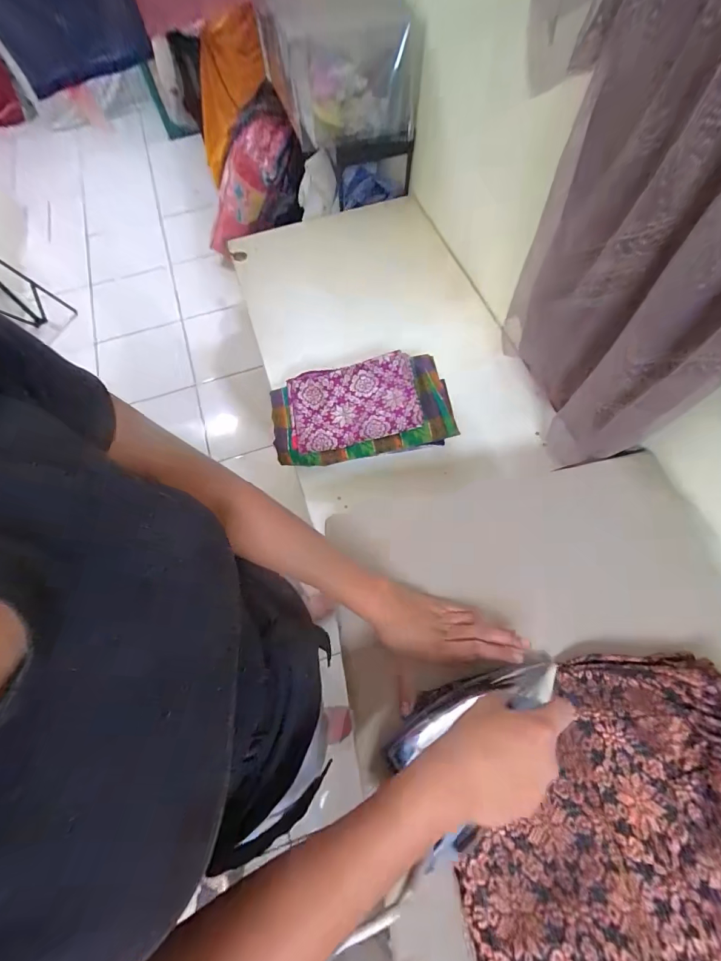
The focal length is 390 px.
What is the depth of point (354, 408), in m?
0.631
